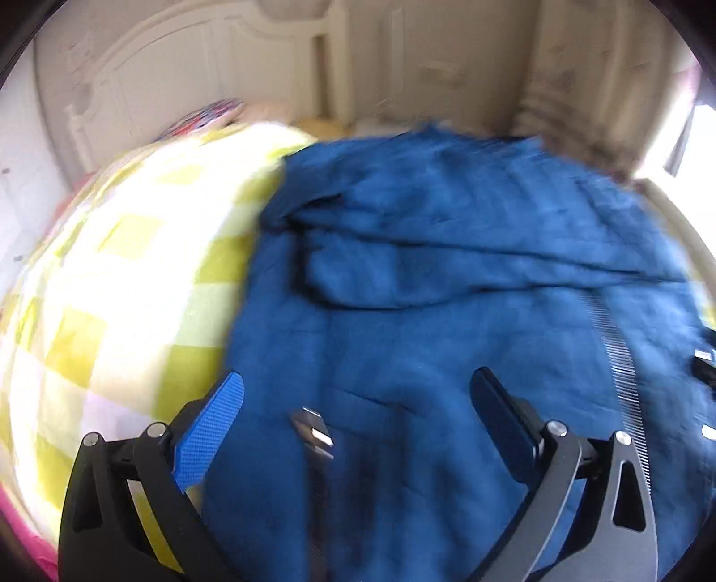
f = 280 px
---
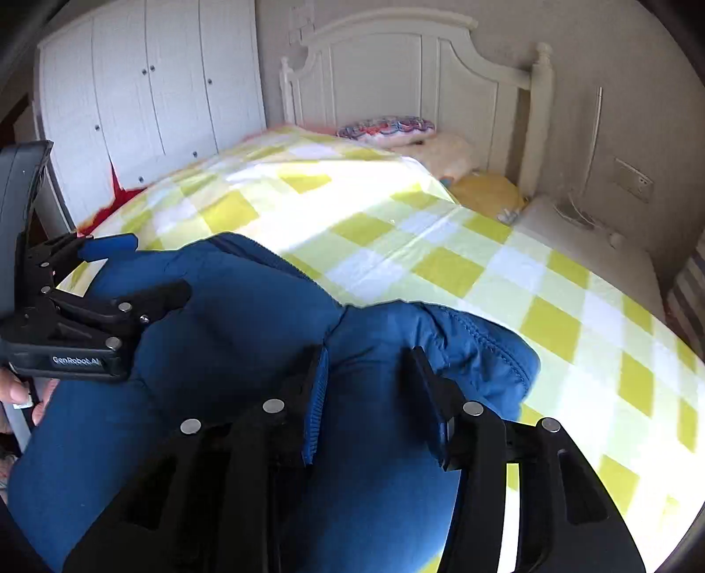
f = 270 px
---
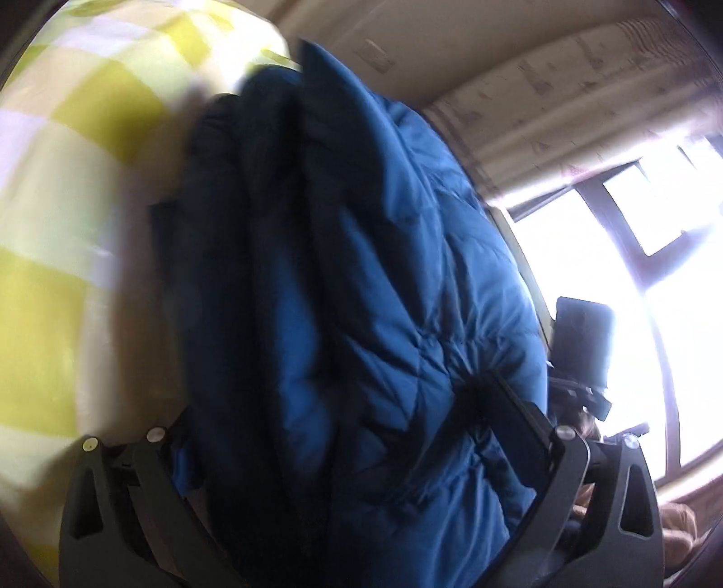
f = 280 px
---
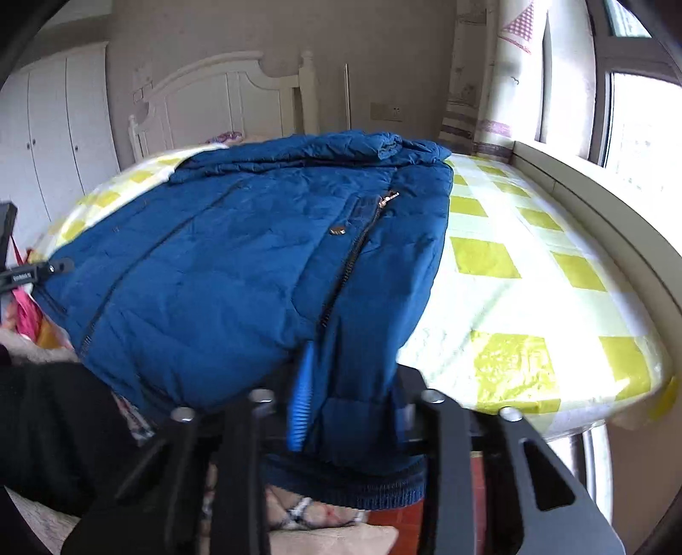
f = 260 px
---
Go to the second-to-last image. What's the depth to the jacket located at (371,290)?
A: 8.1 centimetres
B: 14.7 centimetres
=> A
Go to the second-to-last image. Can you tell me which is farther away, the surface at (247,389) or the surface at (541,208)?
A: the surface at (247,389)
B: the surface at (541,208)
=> B
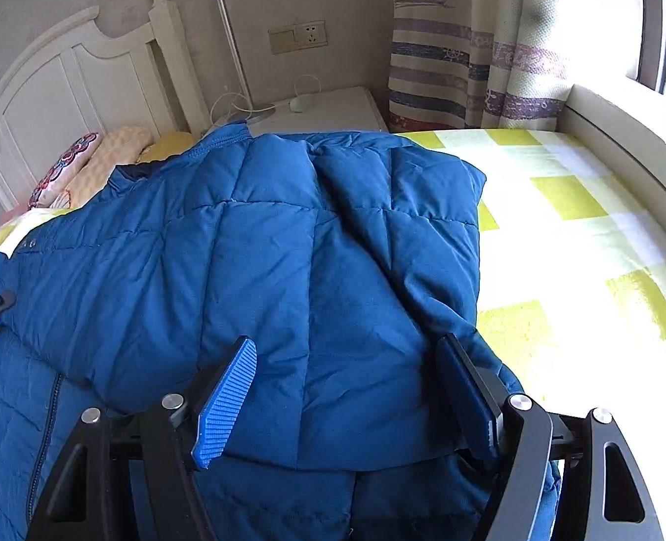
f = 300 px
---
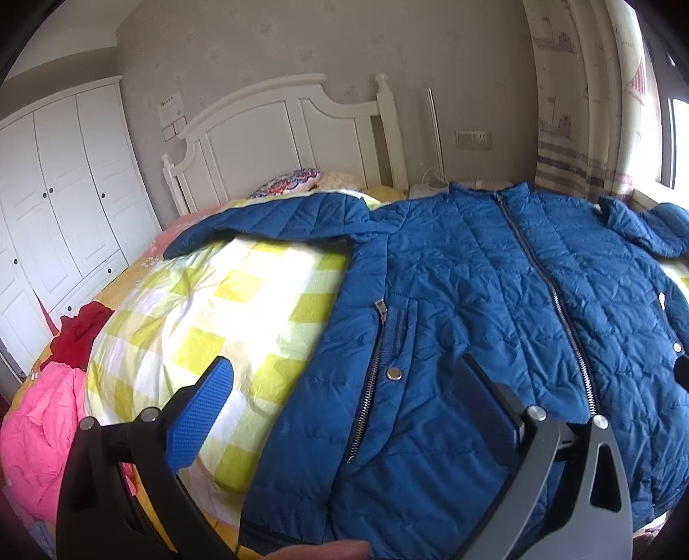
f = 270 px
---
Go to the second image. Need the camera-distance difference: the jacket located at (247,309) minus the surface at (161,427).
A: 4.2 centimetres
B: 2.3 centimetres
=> A
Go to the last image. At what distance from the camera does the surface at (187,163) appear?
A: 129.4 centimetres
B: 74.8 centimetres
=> A
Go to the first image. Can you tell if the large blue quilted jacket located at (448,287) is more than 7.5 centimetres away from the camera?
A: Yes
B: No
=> A
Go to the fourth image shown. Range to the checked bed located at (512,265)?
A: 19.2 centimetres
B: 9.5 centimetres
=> A
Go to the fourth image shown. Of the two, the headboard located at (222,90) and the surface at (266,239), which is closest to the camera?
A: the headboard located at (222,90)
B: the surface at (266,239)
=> B
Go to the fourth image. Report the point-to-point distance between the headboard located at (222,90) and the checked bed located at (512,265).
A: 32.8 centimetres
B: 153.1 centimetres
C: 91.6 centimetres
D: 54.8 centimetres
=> B
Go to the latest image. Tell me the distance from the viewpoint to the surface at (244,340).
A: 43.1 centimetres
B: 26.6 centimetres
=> B
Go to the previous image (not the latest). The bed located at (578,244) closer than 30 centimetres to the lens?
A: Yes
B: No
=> A
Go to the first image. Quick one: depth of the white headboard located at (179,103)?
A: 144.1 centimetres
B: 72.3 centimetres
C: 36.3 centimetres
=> B
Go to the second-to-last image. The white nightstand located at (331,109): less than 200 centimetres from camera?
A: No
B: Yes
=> B
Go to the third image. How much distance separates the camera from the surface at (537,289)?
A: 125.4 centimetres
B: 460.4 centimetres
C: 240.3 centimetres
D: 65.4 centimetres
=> D
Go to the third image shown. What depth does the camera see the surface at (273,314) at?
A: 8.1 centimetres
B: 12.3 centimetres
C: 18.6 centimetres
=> A
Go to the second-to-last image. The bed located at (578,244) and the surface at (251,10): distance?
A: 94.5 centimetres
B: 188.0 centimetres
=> A
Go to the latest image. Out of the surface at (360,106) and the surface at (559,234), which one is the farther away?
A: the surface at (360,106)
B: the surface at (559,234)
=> A
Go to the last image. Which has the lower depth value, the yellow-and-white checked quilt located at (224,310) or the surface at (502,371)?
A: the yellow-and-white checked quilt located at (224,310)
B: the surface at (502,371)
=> B
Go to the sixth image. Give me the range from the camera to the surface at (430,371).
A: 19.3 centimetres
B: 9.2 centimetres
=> A
